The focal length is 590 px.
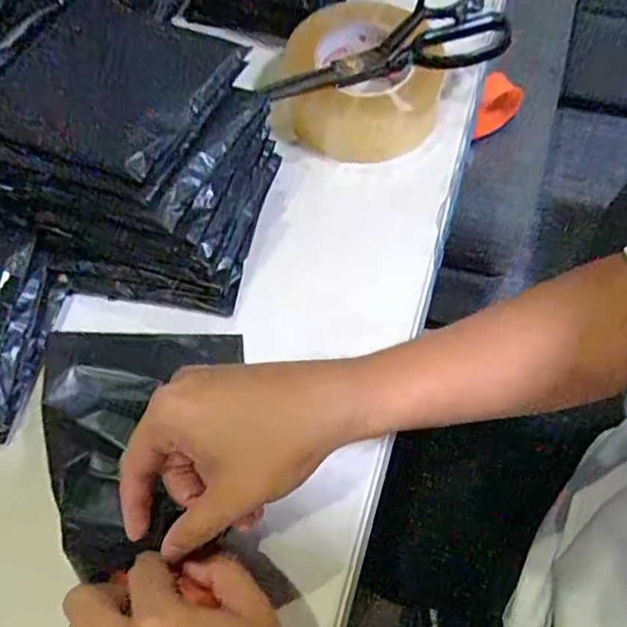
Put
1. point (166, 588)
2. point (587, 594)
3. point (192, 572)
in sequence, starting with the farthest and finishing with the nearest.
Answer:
point (587, 594) > point (192, 572) > point (166, 588)

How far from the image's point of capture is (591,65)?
0.925m

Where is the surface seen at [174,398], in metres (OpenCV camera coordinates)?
(-0.069, 0.045, 0.295)

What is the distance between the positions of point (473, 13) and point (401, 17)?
60 millimetres

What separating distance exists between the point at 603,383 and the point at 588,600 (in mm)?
148

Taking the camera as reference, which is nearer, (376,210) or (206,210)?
(206,210)

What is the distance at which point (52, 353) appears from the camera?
1.340ft

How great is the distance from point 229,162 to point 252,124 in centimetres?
3.7

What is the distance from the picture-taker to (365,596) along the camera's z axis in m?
0.627

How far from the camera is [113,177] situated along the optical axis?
38.3 cm

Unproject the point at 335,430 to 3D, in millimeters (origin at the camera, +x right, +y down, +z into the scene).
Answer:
(11, 63, 303)

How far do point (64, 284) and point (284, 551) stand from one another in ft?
0.883

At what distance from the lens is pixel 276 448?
29.8cm

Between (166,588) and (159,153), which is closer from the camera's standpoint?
(166,588)

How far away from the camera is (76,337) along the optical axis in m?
0.424

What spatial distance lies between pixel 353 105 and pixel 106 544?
0.381m

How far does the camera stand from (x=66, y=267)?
1.555ft

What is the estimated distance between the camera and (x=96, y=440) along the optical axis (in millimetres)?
377

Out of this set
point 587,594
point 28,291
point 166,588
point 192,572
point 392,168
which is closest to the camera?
point 166,588

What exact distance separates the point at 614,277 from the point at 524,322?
7.0 centimetres

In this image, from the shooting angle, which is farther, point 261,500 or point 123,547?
point 123,547

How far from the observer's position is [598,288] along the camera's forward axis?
0.363m

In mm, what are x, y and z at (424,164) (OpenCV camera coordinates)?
(96, -122, 534)
